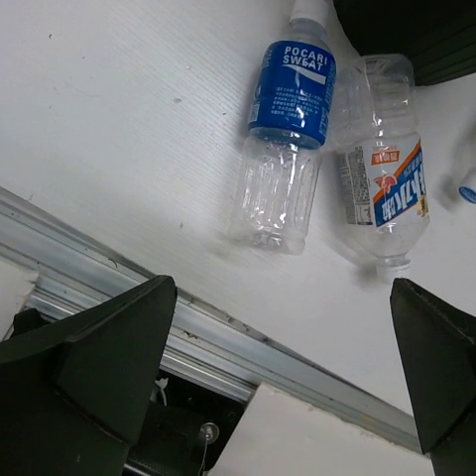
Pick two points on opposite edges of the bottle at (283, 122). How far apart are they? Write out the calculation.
True size ≈ 6.1 cm
Opposite edges: (250, 116), (326, 130)
Apparent size = sqrt((326 - 250)^2 + (130 - 116)^2) = 77 px
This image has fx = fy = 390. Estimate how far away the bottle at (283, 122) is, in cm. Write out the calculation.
Depth = focal length * true size / apparent size = 390 * 6.1 / 77 = 30.9 cm
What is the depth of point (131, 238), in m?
0.320
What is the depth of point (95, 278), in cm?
31.7
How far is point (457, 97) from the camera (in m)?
0.409
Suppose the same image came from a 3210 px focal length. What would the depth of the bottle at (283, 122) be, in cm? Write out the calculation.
Depth = focal length * true size / apparent size = 3210 * 6.1 / 77 = 254.3 cm
